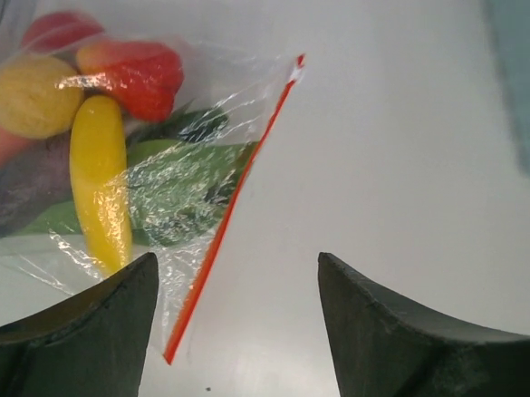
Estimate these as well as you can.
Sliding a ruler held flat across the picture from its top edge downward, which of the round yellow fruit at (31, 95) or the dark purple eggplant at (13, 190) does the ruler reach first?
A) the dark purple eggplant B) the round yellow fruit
B

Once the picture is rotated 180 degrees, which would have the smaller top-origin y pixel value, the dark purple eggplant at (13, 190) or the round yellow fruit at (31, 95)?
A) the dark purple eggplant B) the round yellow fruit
A

